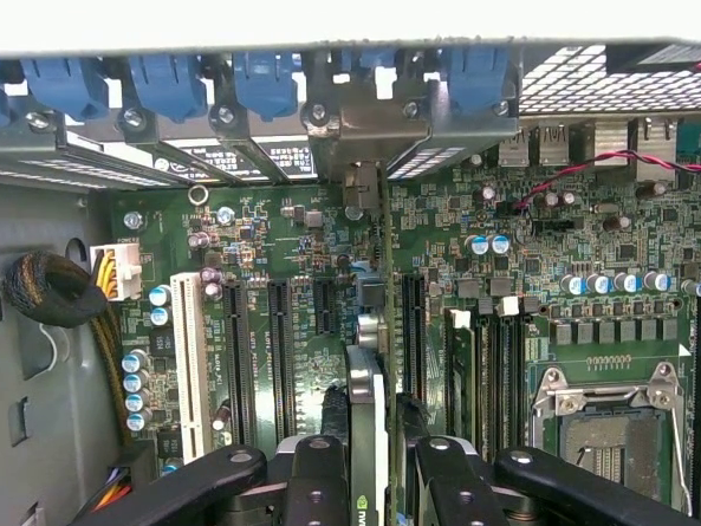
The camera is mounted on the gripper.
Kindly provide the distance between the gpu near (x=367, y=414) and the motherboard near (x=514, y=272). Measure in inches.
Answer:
4.4 inches.
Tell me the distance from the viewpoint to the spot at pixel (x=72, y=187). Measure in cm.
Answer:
17.9 centimeters.
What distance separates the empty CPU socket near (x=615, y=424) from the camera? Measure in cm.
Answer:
22.6 centimeters.
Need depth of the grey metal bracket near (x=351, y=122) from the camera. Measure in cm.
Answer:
10.2 centimeters.
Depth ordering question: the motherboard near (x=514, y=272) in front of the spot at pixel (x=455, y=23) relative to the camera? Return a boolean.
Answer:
False
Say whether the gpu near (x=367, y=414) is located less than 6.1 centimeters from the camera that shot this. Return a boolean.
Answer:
False
